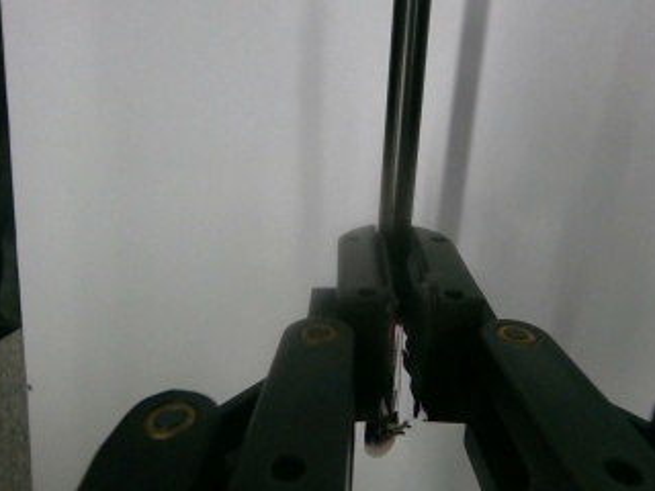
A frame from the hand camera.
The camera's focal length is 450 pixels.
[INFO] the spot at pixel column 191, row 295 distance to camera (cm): 18
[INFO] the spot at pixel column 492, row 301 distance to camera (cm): 16
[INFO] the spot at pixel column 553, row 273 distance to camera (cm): 16
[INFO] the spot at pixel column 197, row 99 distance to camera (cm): 16
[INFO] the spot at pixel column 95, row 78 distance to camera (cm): 17
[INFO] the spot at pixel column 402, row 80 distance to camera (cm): 9
